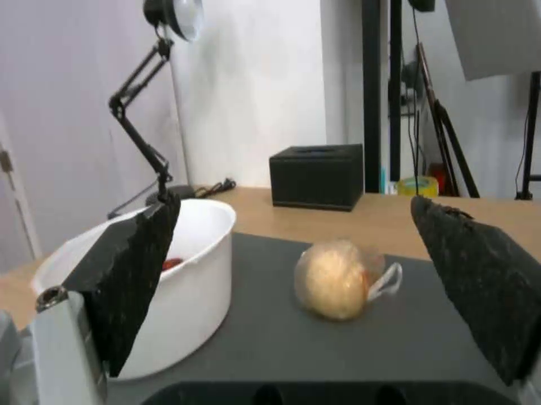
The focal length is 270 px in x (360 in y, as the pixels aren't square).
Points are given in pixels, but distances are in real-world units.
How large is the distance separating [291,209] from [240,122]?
12.04 inches

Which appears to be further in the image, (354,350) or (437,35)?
(437,35)

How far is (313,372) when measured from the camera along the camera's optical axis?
10.91 inches

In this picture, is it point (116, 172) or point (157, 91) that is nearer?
point (157, 91)

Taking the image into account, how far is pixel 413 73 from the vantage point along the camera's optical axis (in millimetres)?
2202

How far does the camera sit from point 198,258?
274 mm

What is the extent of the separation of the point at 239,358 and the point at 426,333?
0.206m

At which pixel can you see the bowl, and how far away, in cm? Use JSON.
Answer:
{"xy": [192, 293], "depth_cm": 28.2}

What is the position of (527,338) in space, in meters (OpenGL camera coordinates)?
(0.068, -0.027, -0.072)

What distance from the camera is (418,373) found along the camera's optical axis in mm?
257

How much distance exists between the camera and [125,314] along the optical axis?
0.082 meters

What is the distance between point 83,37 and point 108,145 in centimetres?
30.7

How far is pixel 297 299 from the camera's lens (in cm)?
37.8

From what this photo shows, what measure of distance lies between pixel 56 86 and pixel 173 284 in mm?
1170

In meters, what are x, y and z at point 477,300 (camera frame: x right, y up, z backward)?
(0.066, -0.023, -0.087)

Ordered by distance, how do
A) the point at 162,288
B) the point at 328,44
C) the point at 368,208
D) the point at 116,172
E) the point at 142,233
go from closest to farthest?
1. the point at 142,233
2. the point at 162,288
3. the point at 368,208
4. the point at 328,44
5. the point at 116,172

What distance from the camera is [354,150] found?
62.4cm

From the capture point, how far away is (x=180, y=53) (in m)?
0.903
